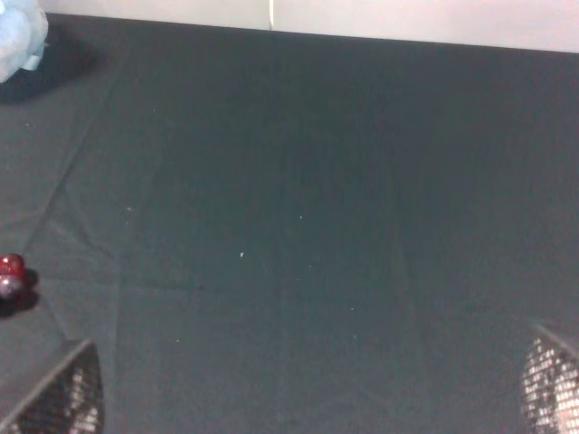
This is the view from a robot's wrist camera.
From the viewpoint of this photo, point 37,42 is 0.57 m away.
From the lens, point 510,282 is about 0.44 m away.
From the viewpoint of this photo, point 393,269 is 0.44 m away.
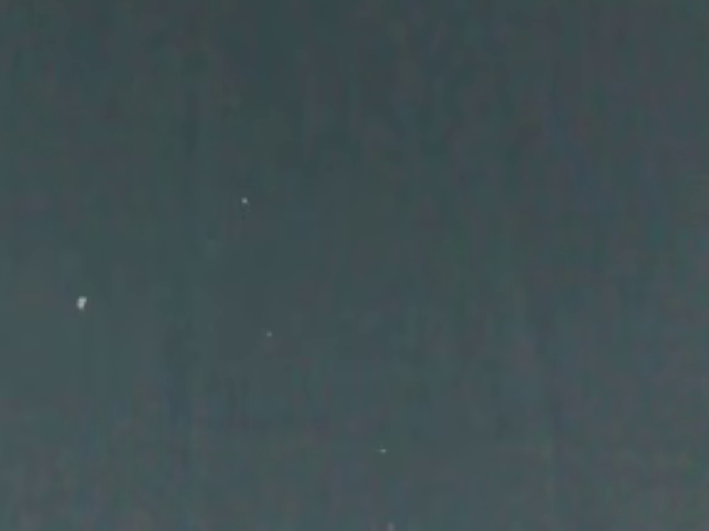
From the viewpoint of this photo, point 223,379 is 0.43 m away.
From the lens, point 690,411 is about 0.44 m away.
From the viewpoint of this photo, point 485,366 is 0.44 m away.
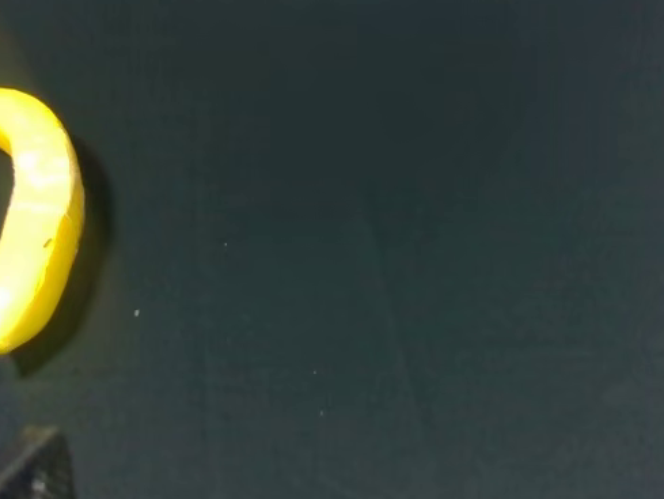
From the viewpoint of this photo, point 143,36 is 0.59 m away.
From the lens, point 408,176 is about 0.51 m away.
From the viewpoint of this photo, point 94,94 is 0.55 m away.
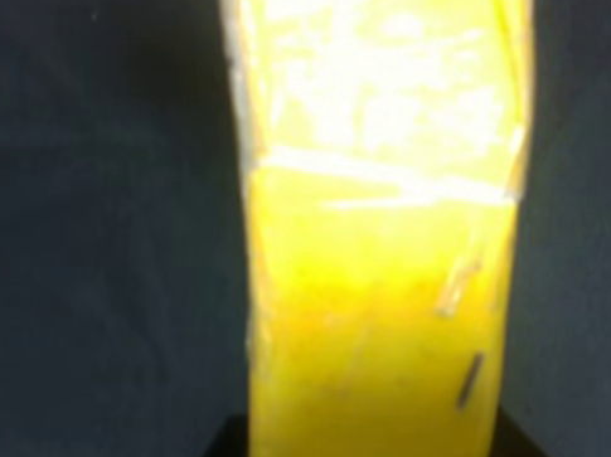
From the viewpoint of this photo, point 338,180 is 0.09 m away.
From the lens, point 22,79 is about 0.26 m away.
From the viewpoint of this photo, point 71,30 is 0.26 m away.
